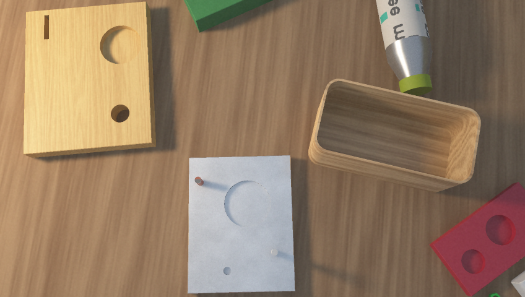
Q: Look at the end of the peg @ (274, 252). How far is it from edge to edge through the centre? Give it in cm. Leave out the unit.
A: 0.6
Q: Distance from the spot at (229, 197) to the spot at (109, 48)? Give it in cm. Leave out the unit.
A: 20.1
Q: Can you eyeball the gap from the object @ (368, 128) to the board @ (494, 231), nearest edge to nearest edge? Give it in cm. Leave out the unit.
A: 3.5
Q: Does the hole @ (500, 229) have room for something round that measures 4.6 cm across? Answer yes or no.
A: No.
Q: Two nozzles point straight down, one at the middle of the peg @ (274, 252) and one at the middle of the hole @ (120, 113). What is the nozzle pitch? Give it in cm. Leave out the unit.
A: 20.3
